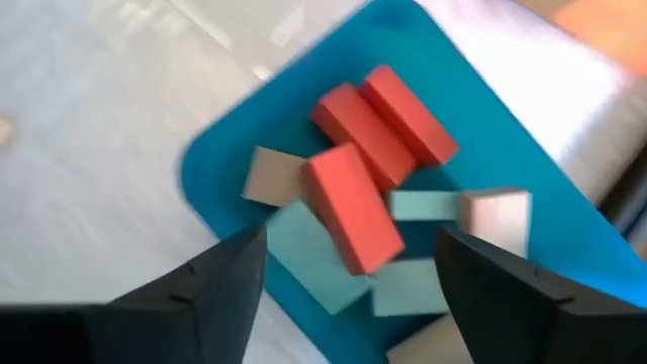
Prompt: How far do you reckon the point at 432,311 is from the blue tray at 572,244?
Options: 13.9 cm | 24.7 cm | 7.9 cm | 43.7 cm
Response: 7.9 cm

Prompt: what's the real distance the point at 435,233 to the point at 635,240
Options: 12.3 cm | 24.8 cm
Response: 12.3 cm

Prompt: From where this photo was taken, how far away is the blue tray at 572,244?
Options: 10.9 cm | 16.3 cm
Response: 16.3 cm

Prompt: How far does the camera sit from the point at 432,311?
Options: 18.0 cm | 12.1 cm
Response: 18.0 cm

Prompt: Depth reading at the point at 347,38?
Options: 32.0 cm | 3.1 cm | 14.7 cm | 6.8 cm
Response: 14.7 cm

